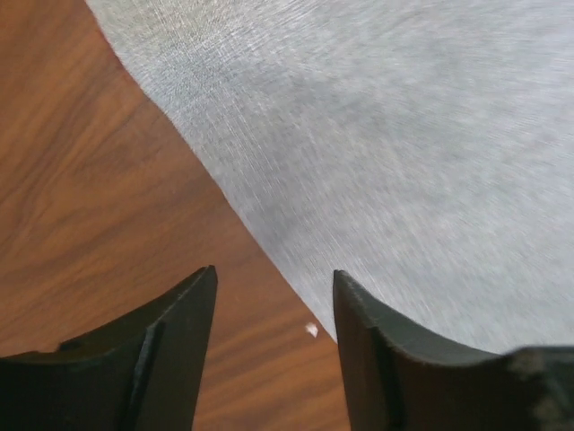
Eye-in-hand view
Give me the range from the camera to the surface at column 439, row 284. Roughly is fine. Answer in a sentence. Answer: Looking through the camera, the surface at column 439, row 284 is about 0.21m away.
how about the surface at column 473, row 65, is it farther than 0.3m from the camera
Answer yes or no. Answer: No
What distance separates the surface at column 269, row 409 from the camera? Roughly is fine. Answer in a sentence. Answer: The surface at column 269, row 409 is at a depth of 0.26m.
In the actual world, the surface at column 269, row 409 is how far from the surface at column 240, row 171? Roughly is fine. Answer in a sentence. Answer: Going straight from the surface at column 269, row 409 to the surface at column 240, row 171 covers 0.18m.
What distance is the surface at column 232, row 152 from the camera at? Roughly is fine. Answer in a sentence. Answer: The estimated depth of the surface at column 232, row 152 from the camera is 0.18m.
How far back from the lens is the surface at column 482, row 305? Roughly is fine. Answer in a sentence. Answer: The estimated depth of the surface at column 482, row 305 from the camera is 0.21m.
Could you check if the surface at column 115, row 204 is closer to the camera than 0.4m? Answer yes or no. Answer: Yes
